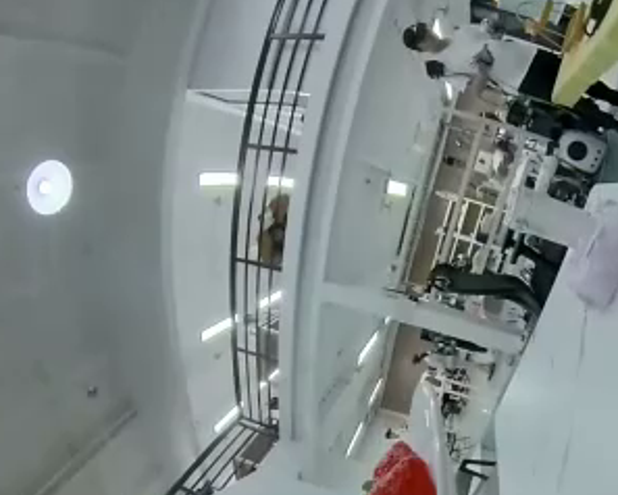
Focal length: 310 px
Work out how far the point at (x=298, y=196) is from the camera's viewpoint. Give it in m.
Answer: 3.5 meters
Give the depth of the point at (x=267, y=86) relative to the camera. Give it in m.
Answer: 4.0 meters
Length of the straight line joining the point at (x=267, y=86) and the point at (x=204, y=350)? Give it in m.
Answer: 4.8 meters
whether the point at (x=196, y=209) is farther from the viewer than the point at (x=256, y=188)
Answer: Yes
